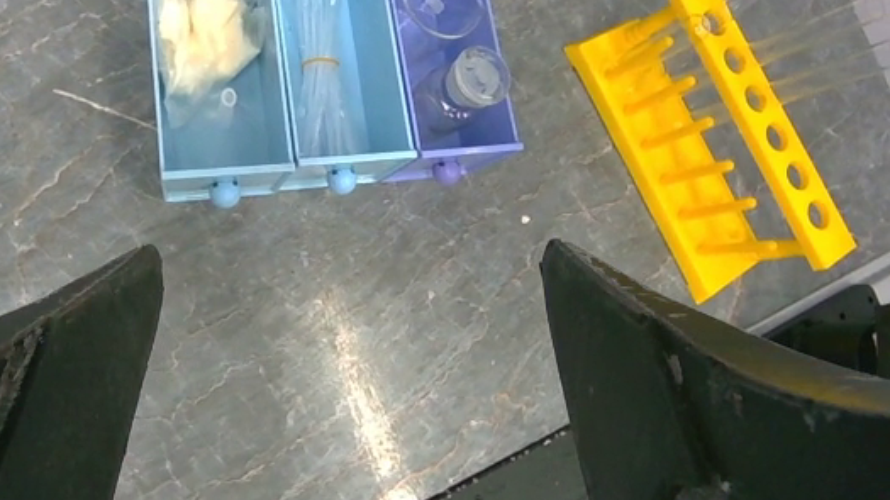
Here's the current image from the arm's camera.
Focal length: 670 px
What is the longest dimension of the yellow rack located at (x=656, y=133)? Approx. 8.2 inches
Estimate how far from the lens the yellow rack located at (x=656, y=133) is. Approx. 21.5 inches
